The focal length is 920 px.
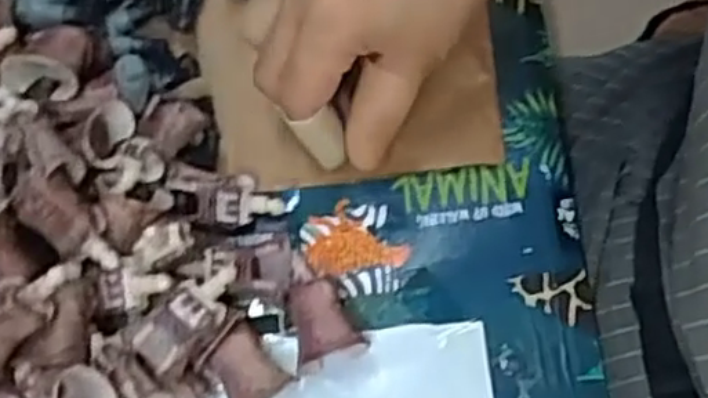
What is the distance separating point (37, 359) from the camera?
0.351 metres

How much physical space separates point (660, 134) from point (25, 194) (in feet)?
1.003

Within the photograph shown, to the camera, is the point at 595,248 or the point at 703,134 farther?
the point at 595,248

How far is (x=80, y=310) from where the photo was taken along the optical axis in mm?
362

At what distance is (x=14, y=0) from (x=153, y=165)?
10.1 cm

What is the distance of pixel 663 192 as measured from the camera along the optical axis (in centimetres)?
42.3

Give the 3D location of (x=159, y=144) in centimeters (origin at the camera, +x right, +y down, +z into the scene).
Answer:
(-7.9, -2.2, 37.8)

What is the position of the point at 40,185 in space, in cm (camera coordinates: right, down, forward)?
(-12.2, -0.5, 36.2)

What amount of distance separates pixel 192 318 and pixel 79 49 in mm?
122

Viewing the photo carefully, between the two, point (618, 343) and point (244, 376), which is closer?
point (244, 376)

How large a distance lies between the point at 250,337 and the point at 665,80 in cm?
28.2

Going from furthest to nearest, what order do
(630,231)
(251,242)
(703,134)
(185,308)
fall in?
(630,231)
(251,242)
(185,308)
(703,134)

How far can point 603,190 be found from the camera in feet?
1.517

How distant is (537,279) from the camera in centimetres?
38.9

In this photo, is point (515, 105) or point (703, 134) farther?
point (515, 105)

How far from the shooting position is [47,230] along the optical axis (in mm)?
368

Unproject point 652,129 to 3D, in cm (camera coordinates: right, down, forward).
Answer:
(15.6, -3.6, 47.4)

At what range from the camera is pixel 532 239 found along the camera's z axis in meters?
0.393

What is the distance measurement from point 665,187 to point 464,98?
0.105 meters

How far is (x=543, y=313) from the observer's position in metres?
0.387

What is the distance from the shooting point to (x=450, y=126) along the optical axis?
0.404m

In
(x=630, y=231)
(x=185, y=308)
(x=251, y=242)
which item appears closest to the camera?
(x=185, y=308)

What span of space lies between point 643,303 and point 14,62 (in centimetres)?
29.7
